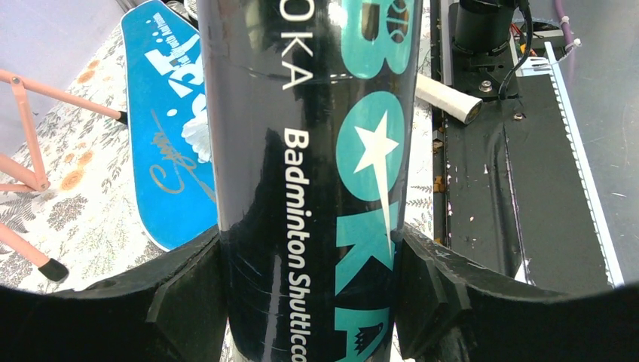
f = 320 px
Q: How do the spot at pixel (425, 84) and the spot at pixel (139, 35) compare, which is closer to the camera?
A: The spot at pixel (425, 84).
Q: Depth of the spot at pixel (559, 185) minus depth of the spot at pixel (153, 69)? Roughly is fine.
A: -27 centimeters.
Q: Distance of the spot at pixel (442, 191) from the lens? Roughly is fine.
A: 34 centimeters.
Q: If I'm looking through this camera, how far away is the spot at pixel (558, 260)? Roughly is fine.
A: 27 centimeters.
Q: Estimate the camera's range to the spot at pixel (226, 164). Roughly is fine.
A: 9 centimeters.
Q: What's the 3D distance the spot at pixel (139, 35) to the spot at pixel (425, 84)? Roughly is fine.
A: 60 centimeters.
